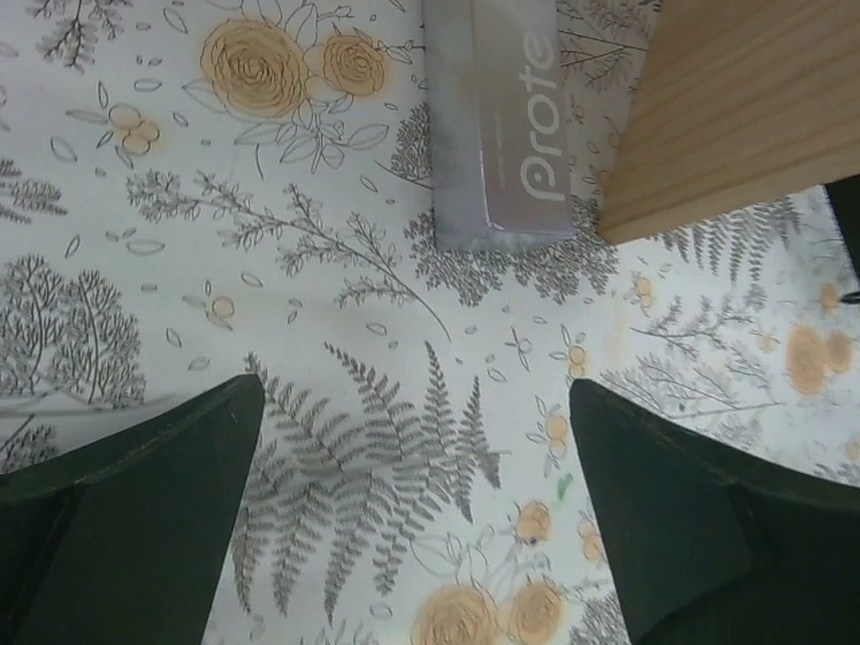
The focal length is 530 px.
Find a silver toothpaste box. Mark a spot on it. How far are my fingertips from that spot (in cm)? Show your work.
Where the fingertips would meet: at (414, 391), depth ~ 14.9 cm
Silver toothpaste box: at (493, 73), depth ~ 20.1 cm
Forward = object depth - fingertip depth = 20.1 - 14.9 = 5.2 cm
Right of the fingertips ~ 3.0 cm
Down from the fingertips ~ -11.6 cm
Straight-line distance = sqrt(forward**2 + right**2 + down**2) = sqrt(5.2**2 + 3.0**2 + (-11.6)**2) = 13.1 cm
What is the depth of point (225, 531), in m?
0.125
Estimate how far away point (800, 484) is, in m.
0.077
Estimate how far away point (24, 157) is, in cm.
16.4
